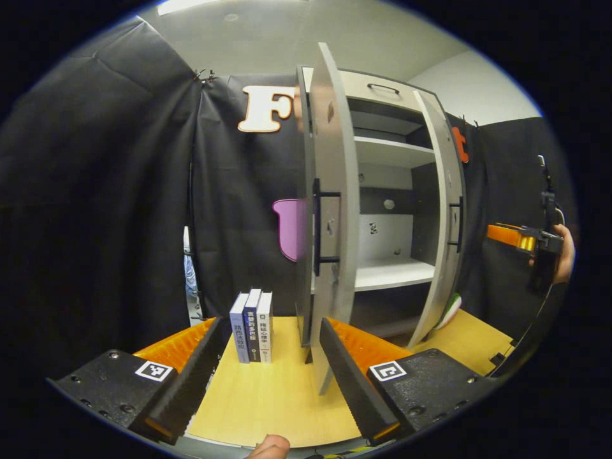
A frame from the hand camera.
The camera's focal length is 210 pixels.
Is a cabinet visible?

yes

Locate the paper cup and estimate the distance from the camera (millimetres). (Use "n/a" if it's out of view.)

n/a

